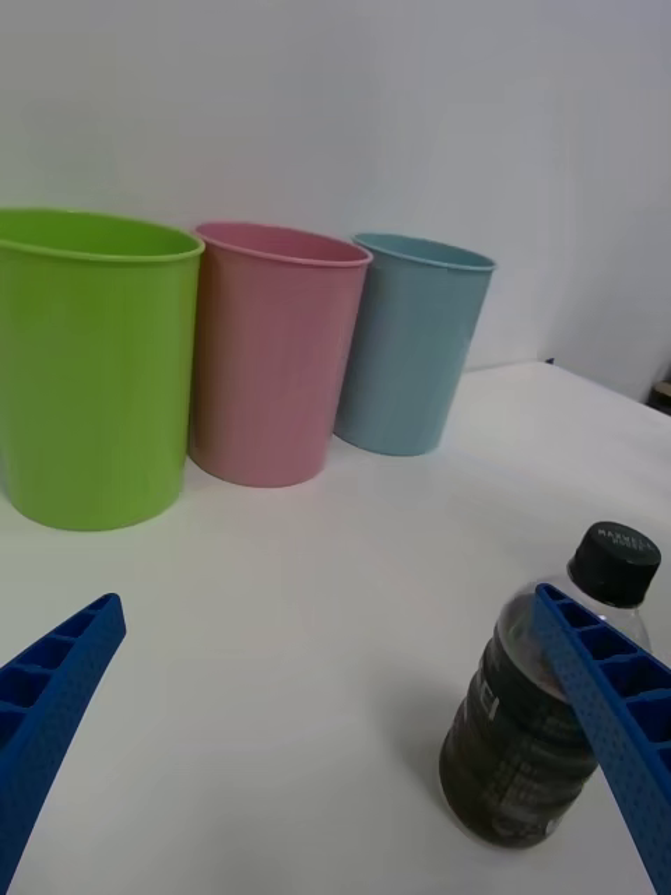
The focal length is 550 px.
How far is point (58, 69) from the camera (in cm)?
41.7
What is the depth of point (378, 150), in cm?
62.0
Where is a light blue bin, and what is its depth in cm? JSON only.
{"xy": [415, 325], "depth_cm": 57.1}
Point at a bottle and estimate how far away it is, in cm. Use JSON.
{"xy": [516, 753], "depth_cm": 25.4}
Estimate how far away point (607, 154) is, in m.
0.87
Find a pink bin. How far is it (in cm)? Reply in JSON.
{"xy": [273, 330], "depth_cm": 46.5}
